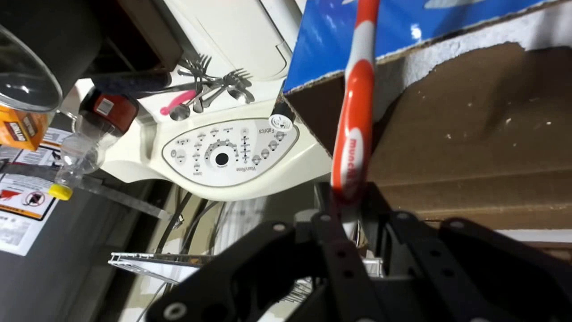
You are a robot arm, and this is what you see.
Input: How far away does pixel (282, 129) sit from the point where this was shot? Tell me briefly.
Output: Depth: 546 mm.
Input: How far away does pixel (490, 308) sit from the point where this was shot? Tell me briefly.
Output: Depth: 75 mm.
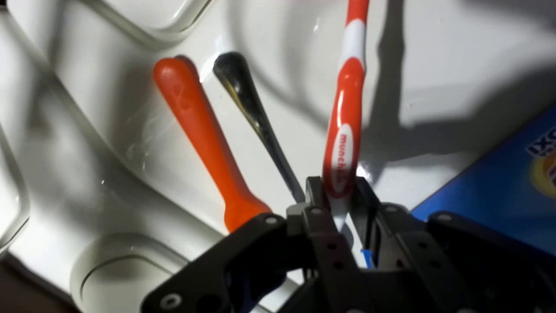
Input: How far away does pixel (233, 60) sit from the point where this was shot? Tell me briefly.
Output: Depth: 191 mm.
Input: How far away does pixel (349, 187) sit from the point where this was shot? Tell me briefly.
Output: Depth: 156 mm.
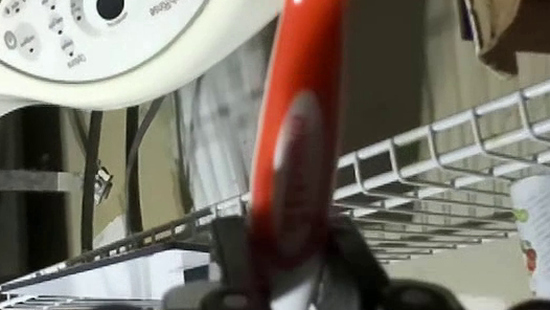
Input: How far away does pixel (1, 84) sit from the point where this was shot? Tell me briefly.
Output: Depth: 742 mm.
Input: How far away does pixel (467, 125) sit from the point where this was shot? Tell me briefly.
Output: Depth: 419 mm.
